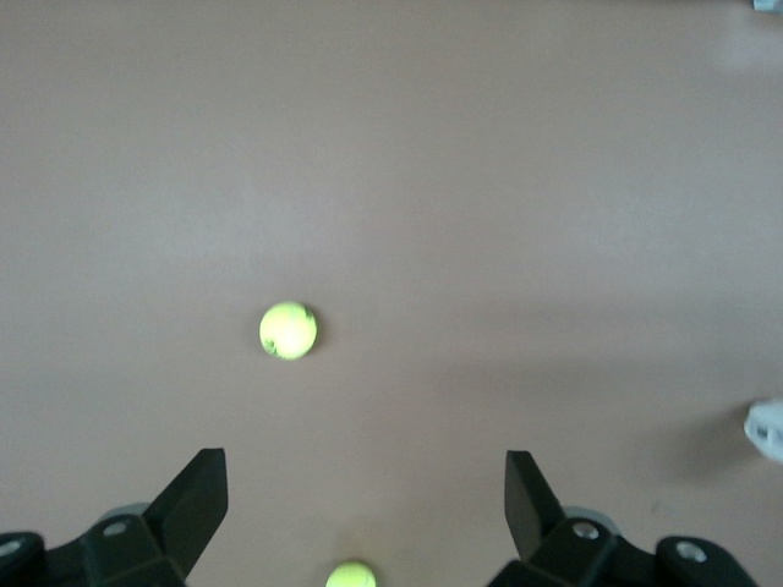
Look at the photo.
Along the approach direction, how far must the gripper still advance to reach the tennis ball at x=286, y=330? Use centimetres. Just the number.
40.9
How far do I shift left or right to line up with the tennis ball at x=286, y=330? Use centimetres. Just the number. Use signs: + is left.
+12.1
